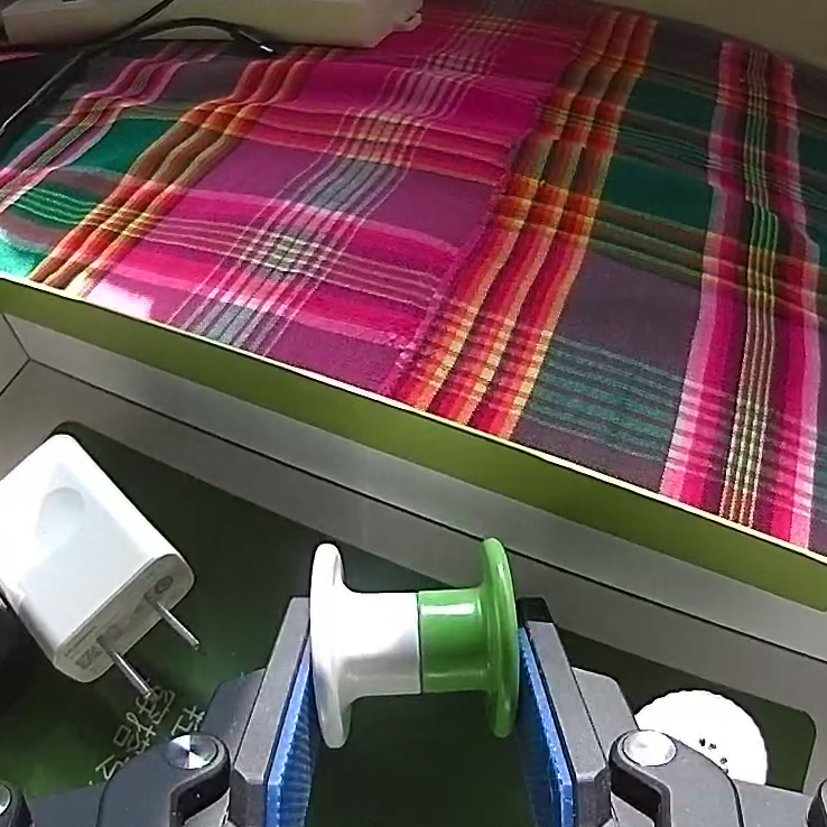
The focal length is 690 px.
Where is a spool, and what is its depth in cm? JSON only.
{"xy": [429, 642], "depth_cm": 10.3}
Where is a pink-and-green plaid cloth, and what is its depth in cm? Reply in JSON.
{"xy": [585, 232], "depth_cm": 20.1}
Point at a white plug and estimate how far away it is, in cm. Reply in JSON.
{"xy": [87, 572], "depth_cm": 11.6}
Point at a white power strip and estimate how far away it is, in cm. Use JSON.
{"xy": [336, 0], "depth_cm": 26.6}
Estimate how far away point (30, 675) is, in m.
0.122
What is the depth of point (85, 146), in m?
0.239
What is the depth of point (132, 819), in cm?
6.5
